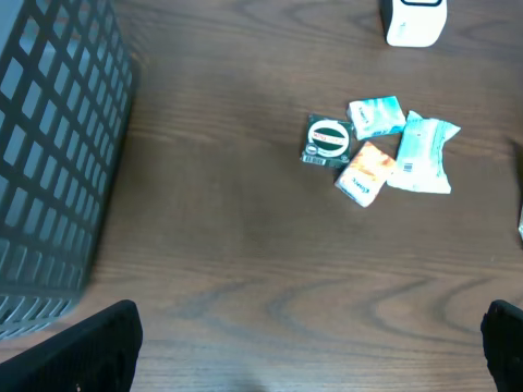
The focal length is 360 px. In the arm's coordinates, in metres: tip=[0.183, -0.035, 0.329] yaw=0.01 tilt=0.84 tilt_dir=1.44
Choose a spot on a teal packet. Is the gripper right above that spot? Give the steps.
Teal packet: pixel (377, 118)
Spot straight below the gripper: (263, 331)
Error right in the picture ≈ 0.142 m
Error up in the picture ≈ 0.280 m
Picture right, in the arm's axes = (cos(yaw), sin(yaw)) = (cos(0.01), sin(0.01)) = (1.000, 0.010)
Picture up, in the arm's axes = (-sin(yaw), cos(yaw)) = (-0.010, 1.000)
Move = error right · picture right + error up · picture up = 0.142 · (1.000, 0.010) + 0.280 · (-0.010, 1.000) = (0.139, 0.281) m
Goal = tip + move = (0.183, -0.035) + (0.139, 0.281) = (0.322, 0.246) m
Distance to move = √(0.139² + 0.281²) = 0.313 m
Lined up (within 0.02 m)? 0.313 ≥ 0.02, so no
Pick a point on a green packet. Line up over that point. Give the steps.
Green packet: pixel (329, 135)
Spot straight below the gripper: (263, 331)
Error right in the picture ≈ 0.075 m
Error up in the picture ≈ 0.250 m
Picture right, in the arm's axes = (cos(yaw), sin(yaw)) = (cos(0.01), sin(0.01)) = (1.000, 0.010)
Picture up, in the arm's axes = (-sin(yaw), cos(yaw)) = (-0.010, 1.000)
Move = error right · picture right + error up · picture up = 0.075 · (1.000, 0.010) + 0.250 · (-0.010, 1.000) = (0.072, 0.251) m
Goal = tip + move = (0.183, -0.035) + (0.072, 0.251) = (0.255, 0.216) m
Distance to move = √(0.072² + 0.251²) = 0.261 m
Already lined up (within 0.02 m)? 0.261 ≥ 0.02, so no
